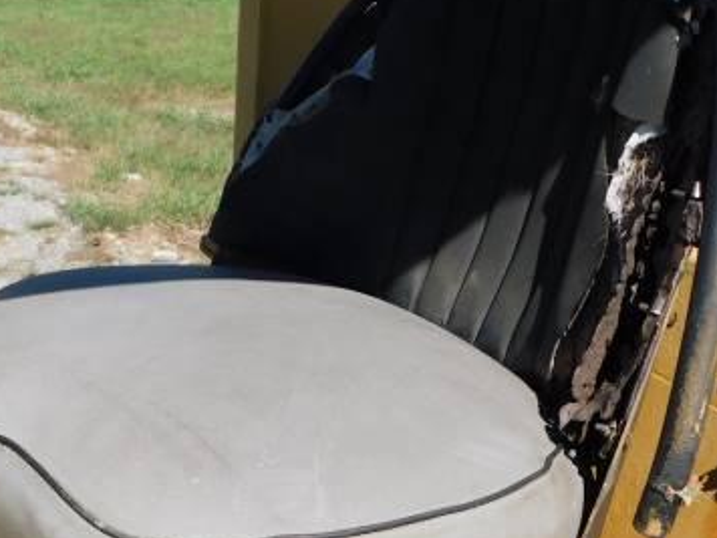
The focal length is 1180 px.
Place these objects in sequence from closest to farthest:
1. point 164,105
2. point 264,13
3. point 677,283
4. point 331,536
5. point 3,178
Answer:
point 331,536, point 677,283, point 264,13, point 3,178, point 164,105

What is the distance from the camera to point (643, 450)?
1528 millimetres

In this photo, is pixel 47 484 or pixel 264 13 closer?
pixel 47 484

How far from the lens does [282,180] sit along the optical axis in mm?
1669

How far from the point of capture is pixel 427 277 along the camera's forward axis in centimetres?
150

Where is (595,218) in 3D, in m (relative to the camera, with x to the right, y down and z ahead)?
(0.25, -0.05, 1.27)

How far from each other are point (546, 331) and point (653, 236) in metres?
0.17

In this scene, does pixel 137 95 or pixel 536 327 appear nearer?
pixel 536 327

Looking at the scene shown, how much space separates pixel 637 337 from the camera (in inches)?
47.8

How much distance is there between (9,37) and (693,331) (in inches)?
548

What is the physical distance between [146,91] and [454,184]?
9090mm

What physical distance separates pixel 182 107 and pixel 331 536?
884 cm

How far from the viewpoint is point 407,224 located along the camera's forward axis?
155 centimetres

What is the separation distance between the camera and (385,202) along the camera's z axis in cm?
158

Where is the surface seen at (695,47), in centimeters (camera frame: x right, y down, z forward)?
(34, -22, 121)

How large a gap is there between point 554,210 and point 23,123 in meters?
7.81

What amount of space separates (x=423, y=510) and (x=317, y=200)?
2.31 ft

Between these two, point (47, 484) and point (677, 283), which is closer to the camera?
point (47, 484)

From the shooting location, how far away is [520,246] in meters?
1.40

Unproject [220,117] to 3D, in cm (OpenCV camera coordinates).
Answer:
(-108, -118, 912)

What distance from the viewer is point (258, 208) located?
5.58 ft

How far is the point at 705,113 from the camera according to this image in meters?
1.17

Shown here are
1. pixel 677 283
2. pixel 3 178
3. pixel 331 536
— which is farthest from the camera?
pixel 3 178
